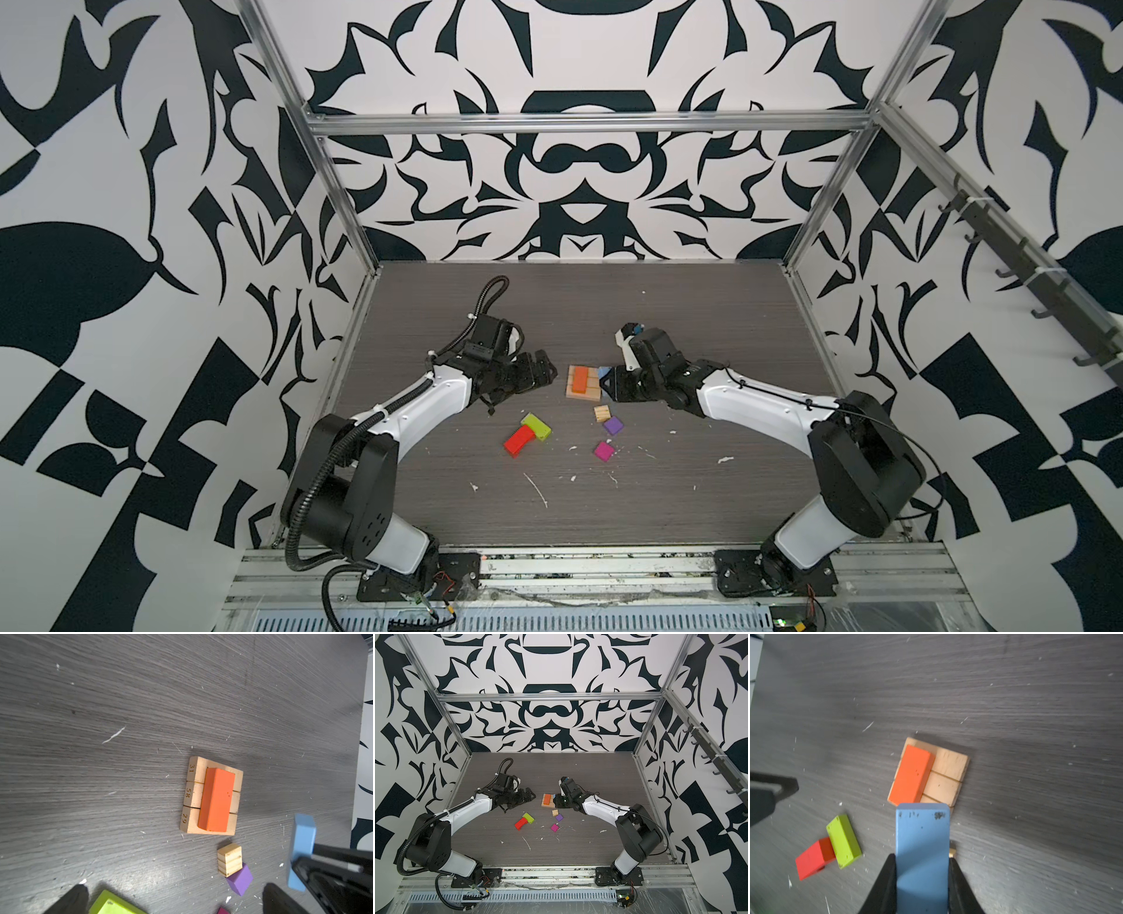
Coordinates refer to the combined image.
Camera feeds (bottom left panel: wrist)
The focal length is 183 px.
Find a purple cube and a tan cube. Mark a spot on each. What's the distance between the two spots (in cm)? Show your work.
Purple cube: pixel (240, 879), depth ≈ 23.7 cm
Tan cube: pixel (230, 859), depth ≈ 22.6 cm
Offset across the image ≈ 3.3 cm
Depth offset = 23.7 - 22.6 = 1.1 cm
Distance = √(offset across the image² + depth offset²) = √(3.3² + 1.1²) = 3.5 cm
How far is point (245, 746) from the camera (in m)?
0.250
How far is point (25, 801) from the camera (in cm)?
12.6
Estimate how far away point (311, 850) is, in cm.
15.9
